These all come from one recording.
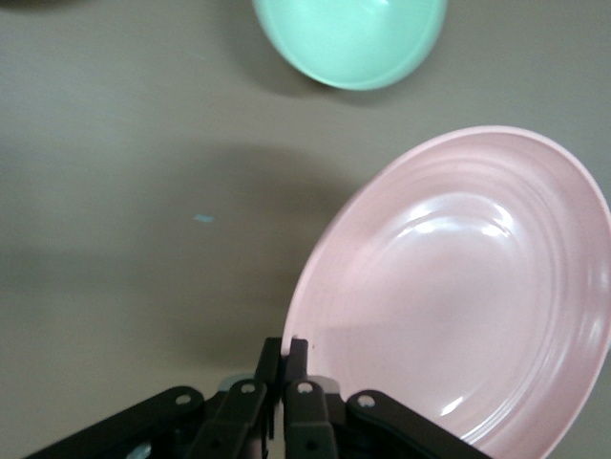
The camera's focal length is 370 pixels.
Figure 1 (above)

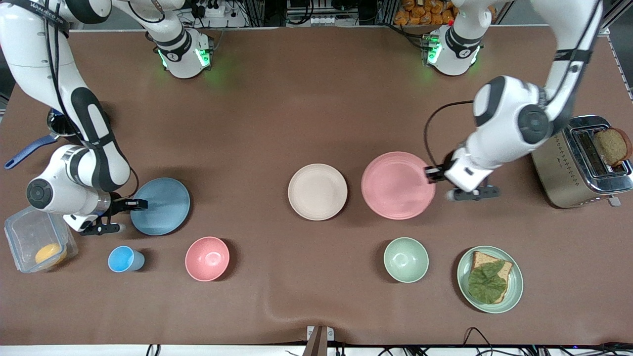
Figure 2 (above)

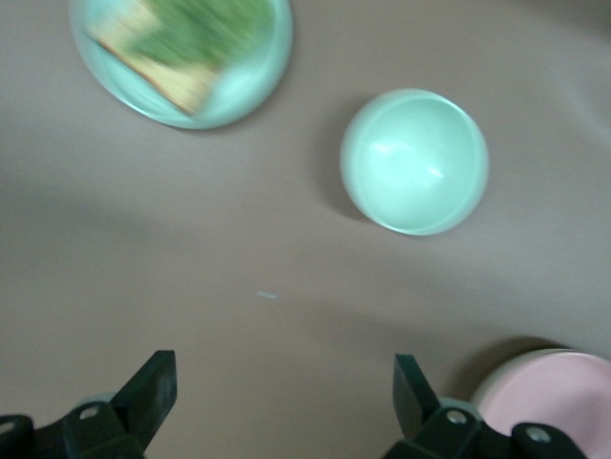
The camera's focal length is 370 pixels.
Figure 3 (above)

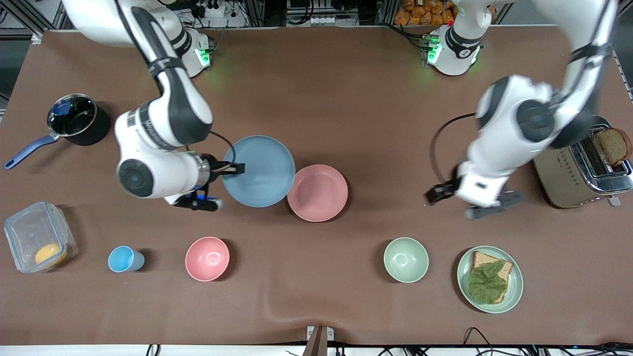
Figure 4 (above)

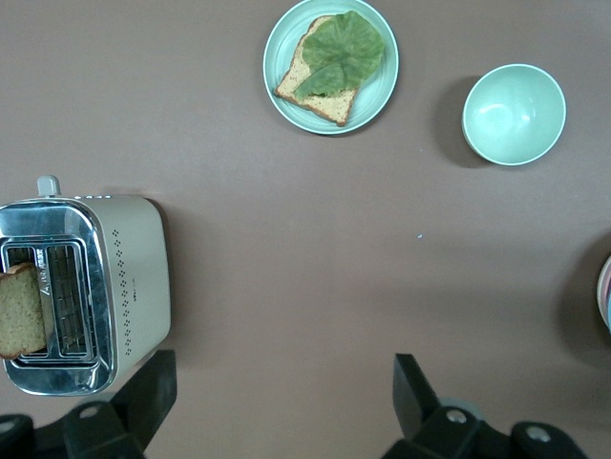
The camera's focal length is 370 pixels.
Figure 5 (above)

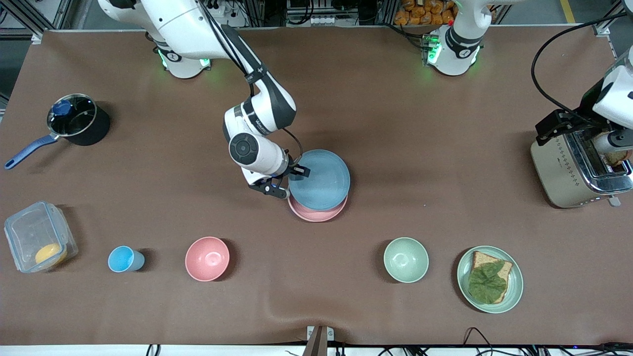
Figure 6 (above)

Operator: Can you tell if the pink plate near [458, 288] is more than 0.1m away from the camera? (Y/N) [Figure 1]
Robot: Y.
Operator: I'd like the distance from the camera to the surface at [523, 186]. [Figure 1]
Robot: The depth is 0.174m.
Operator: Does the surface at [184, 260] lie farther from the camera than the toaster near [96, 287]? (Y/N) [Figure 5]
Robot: Y.
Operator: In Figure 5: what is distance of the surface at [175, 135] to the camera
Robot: 0.589m or so.
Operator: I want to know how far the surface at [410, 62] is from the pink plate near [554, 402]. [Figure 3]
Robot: approx 0.414m
